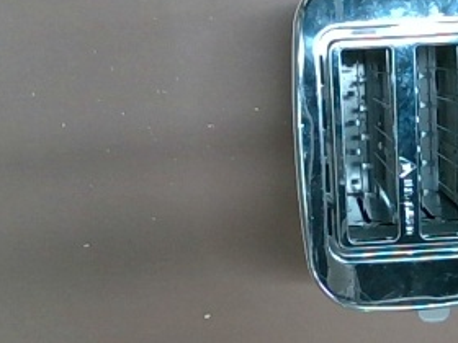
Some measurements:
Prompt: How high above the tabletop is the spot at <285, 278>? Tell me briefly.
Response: It's 0.00 m up.

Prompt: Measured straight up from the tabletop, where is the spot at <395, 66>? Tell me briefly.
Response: It's 0.18 m up.

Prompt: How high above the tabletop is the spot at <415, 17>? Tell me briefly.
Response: Its height is 0.18 m.

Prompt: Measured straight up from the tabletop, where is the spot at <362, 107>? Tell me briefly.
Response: It's 0.10 m up.

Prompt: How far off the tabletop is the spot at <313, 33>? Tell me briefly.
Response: Its height is 0.18 m.

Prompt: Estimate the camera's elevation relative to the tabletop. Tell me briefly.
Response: It's 0.62 m up.

